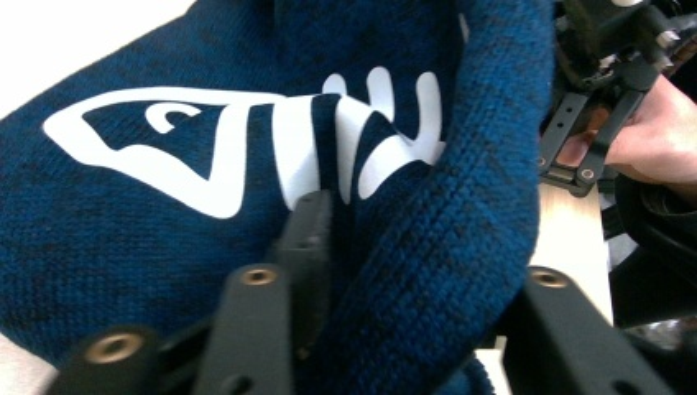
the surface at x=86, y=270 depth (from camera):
88 mm
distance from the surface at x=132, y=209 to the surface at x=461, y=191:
105 mm
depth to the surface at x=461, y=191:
71 mm
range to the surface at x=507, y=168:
73 mm
